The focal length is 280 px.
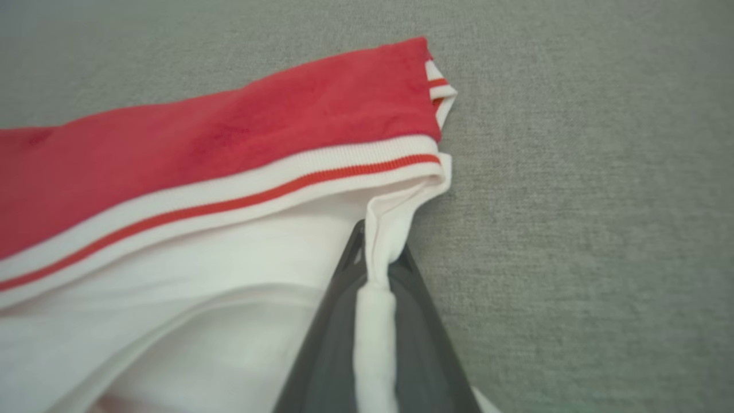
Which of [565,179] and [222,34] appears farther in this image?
[222,34]

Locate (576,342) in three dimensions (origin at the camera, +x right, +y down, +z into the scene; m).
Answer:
(0.057, 0.038, 0.075)

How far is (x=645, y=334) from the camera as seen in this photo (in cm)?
7.3

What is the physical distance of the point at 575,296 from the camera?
0.080m

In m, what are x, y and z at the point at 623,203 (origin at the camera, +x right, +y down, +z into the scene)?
(0.085, 0.000, 0.091)

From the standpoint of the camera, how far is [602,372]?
7.1 cm

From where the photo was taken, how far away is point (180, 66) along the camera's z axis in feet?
0.558

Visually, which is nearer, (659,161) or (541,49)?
(659,161)

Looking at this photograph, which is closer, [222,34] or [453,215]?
[453,215]

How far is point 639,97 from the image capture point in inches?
4.42

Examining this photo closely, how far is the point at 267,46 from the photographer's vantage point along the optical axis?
0.546 feet

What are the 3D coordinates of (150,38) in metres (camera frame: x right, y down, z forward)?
(-0.156, -0.120, 0.199)

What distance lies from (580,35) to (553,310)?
0.141m

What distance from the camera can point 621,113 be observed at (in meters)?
0.109

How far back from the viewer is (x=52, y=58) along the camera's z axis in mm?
208

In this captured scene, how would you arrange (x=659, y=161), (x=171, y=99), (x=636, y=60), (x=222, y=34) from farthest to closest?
(x=222, y=34) > (x=171, y=99) > (x=636, y=60) > (x=659, y=161)

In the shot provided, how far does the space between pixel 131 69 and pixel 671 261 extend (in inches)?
11.15

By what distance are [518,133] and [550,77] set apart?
0.039 metres

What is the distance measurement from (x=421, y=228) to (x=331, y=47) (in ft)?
0.387

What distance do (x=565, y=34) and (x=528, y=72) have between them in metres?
0.040

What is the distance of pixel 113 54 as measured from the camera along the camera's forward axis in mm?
193

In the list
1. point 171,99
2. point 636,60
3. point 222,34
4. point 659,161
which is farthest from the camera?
point 222,34
